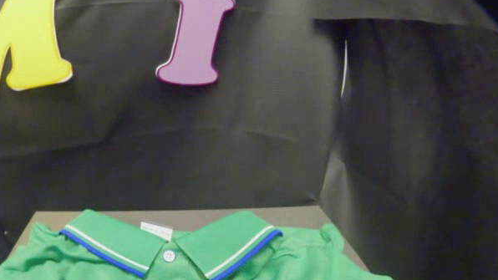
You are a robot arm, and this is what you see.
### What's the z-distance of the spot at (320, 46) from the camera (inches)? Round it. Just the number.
24

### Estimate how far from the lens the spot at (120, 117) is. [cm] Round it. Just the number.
55

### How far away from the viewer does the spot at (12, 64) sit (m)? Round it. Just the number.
0.39

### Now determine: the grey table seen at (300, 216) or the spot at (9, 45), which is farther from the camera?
spot at (9, 45)

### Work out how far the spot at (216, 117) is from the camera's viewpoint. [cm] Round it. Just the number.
63

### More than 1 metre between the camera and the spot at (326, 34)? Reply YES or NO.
NO

